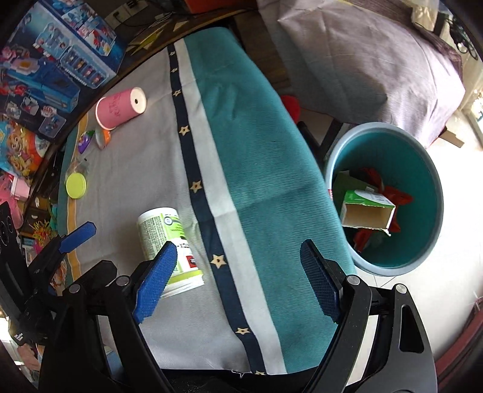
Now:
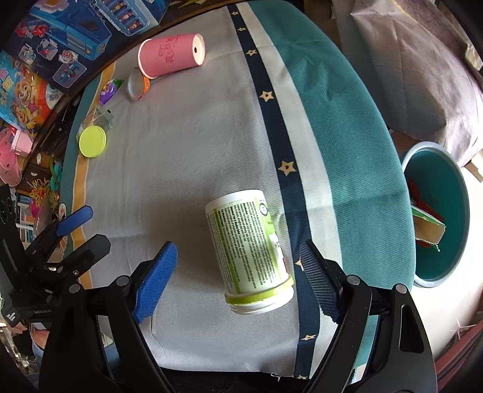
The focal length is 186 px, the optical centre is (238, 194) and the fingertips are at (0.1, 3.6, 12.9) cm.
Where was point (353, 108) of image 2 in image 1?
[255, 118]
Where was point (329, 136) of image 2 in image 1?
[230, 151]
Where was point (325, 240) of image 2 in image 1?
[232, 241]
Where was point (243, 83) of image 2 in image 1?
[169, 123]
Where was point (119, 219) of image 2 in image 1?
[99, 243]
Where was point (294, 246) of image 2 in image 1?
[207, 248]
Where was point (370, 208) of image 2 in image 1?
[274, 206]
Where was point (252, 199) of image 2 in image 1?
[158, 214]
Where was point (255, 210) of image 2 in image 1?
[160, 222]
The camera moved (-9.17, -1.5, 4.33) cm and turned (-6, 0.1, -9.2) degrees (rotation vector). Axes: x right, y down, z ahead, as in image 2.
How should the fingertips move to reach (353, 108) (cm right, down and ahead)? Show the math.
In image 1: (255, 118)
Lens distortion: too large to triangulate
Depth ≈ 16.4 cm
Right of the camera ≈ 12.9 cm
Down from the camera ≈ -9.8 cm
Offset = (right, down, depth) - fingertips = (12.9, -9.8, 16.4) - (0.1, 3.6, 12.9) = (12.8, -13.4, 3.5) cm
Between the fingers? no
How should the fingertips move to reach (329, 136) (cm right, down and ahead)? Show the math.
In image 1: (230, 151)
Lens distortion: too large to triangulate
Depth ≈ 16.5 cm
Right of the camera ≈ 9.2 cm
Down from the camera ≈ -5.9 cm
Offset = (right, down, depth) - fingertips = (9.2, -5.9, 16.5) - (0.1, 3.6, 12.9) = (9.1, -9.5, 3.6) cm
Between the fingers? no
